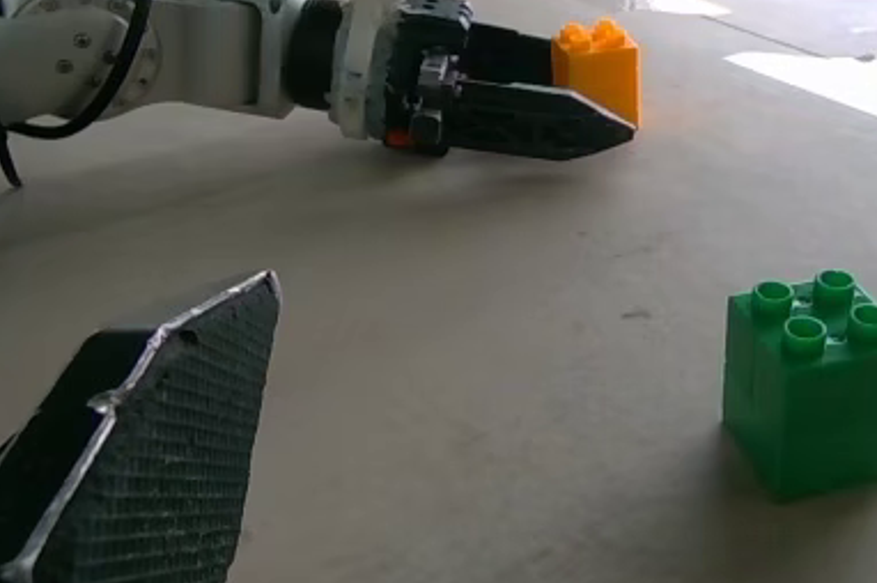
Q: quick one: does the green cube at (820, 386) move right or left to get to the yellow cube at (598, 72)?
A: left
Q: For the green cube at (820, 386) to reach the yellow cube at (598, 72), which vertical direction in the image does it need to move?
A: up
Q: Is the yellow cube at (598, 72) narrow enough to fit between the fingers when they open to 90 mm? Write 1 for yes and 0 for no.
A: 1
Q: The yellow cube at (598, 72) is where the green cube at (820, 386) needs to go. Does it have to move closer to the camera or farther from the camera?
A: farther
